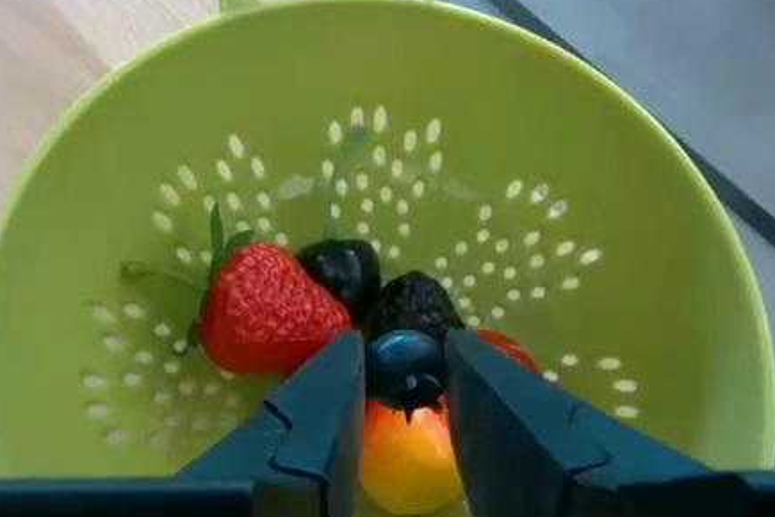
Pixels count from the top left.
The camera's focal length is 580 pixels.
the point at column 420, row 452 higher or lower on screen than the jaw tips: lower
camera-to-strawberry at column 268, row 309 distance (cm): 13.4
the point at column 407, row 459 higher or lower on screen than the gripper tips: lower
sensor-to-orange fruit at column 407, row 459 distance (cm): 12.7
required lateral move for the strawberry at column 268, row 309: left
